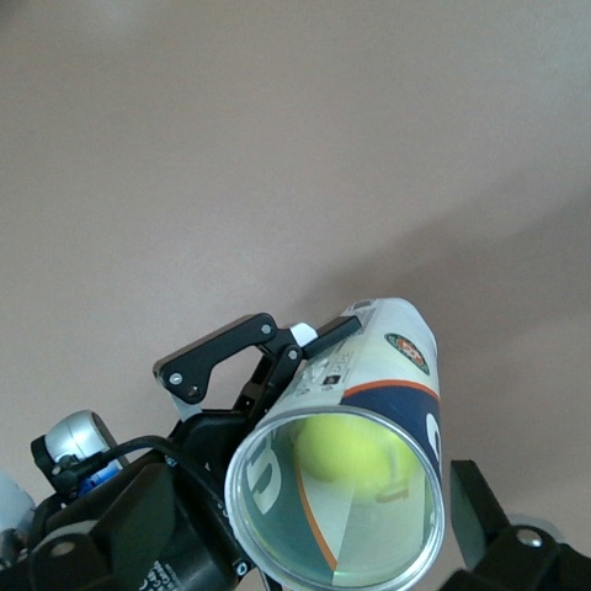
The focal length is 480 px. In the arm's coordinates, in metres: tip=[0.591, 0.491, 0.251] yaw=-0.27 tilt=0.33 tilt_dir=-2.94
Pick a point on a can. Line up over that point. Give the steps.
Can: at (334, 480)
Where the gripper would land: (348, 410)
Offset right in the image ≈ -0.004 m
Offset up in the image ≈ -0.030 m
Image right, in the arm's axes = (cos(yaw), sin(yaw)) = (cos(-0.27), sin(-0.27)) = (0.964, -0.267)
Image up, in the arm's axes = (-sin(yaw), cos(yaw)) = (0.267, 0.964)
Move = offset right × image right + offset up × image up = -0.004 × (0.964, -0.267) + (-0.030) × (0.267, 0.964) = (-0.012, -0.028) m
Goal = tip + move = (0.591, 0.491) + (-0.012, -0.028) = (0.579, 0.463) m
Distance to move = √((-0.012)² + (-0.028)²) = 0.030 m
Lined up before moving (within 0.02 m)? 0.030 ≥ 0.02, so no
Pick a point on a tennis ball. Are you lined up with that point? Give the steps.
Tennis ball: at (339, 448)
Where the gripper would land: (348, 410)
Offset right in the image ≈ -0.003 m
Offset up in the image ≈ -0.018 m
Image right, in the arm's axes = (cos(yaw), sin(yaw)) = (cos(-0.27), sin(-0.27)) = (0.964, -0.267)
Image up, in the arm's axes = (-sin(yaw), cos(yaw)) = (0.267, 0.964)
Move = offset right × image right + offset up × image up = -0.003 × (0.964, -0.267) + (-0.018) × (0.267, 0.964) = (-0.008, -0.017) m
Goal = tip + move = (0.591, 0.491) + (-0.008, -0.017) = (0.583, 0.474) m
Distance to move = √((-0.008)² + (-0.017)²) = 0.019 m
Lined up (within 0.02 m)? 0.019 < 0.02, so yes
